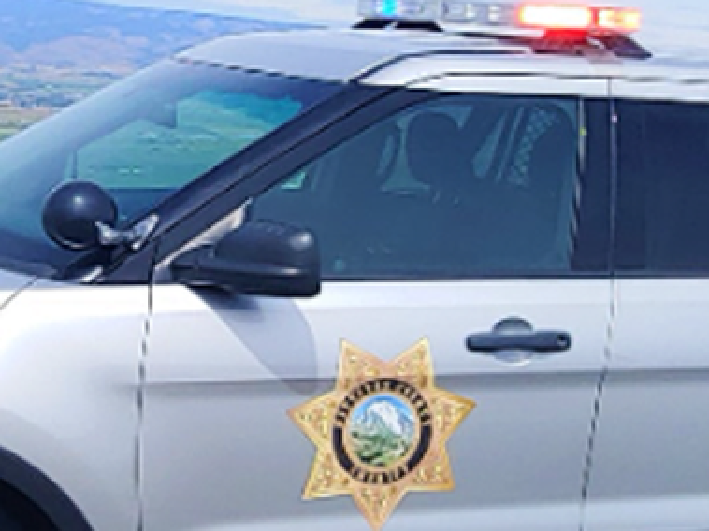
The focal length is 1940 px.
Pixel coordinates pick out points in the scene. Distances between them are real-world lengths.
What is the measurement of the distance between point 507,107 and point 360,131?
0.42m

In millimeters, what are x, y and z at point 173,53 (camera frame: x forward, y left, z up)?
(5828, 548, 642)

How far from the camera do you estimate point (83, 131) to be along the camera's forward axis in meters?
5.33

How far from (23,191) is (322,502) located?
1.22 metres

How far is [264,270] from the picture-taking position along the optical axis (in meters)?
4.23

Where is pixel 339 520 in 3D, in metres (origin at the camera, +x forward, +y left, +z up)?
(4.50, 0.04, -0.59)

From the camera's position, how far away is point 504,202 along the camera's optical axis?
4.80 m

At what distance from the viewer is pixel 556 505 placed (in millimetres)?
4709

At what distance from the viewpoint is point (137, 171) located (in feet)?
16.2

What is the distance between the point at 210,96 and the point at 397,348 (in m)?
1.03

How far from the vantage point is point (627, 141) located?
16.2 ft

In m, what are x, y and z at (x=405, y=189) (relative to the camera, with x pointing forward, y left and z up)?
(4.72, -0.12, 0.18)

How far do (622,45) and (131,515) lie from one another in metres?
1.91

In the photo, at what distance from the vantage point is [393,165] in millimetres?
4728

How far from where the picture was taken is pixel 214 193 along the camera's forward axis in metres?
4.49

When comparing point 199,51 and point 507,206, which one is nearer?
point 507,206

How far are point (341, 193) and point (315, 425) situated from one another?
1.90 feet

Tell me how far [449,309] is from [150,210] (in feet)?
2.41

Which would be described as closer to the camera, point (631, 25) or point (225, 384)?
point (225, 384)

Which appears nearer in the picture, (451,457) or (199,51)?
(451,457)

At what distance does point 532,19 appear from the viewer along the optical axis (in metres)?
5.19
